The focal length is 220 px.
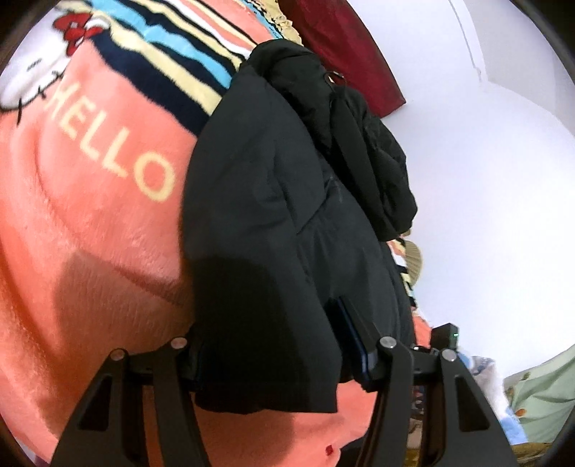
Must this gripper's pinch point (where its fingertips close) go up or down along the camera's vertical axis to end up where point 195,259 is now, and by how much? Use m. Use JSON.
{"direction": "up", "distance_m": 0.027}

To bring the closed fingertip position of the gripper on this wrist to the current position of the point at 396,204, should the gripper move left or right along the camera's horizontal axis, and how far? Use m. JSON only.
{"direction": "right", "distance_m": 0.170}

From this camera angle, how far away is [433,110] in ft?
4.096

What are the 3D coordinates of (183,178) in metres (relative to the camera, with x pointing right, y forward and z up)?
(-0.056, 0.109, 0.035)

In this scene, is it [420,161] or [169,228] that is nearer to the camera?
[169,228]

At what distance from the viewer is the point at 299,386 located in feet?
0.270

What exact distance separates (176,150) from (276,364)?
12.4 centimetres

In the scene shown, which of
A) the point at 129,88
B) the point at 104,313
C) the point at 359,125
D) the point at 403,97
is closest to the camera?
the point at 104,313

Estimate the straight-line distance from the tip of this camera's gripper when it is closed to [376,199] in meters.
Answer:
0.231

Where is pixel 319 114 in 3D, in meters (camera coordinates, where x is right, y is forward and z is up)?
(0.047, 0.260, 0.173)

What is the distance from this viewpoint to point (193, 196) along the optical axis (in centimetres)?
10.6

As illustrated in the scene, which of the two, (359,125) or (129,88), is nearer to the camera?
(129,88)

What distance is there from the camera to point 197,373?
2.46 inches

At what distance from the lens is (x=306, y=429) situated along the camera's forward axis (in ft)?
0.378

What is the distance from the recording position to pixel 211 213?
10.3cm

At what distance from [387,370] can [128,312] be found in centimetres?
10.3

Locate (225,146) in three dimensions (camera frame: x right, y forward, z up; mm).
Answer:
(-38, 128, 61)

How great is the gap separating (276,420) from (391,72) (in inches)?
80.62

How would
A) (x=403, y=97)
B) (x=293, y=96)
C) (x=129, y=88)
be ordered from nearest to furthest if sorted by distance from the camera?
(x=129, y=88)
(x=293, y=96)
(x=403, y=97)

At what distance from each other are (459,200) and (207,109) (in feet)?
4.318

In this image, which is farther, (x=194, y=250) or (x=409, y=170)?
(x=409, y=170)

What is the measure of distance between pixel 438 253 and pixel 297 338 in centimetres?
115.8

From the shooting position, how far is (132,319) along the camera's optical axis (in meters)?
0.072

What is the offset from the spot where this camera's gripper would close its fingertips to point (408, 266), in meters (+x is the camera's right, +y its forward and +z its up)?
(0.638, 0.872, -0.090)

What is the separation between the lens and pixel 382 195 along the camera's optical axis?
0.294m

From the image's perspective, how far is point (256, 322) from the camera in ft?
0.294

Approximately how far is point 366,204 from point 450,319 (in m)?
0.901
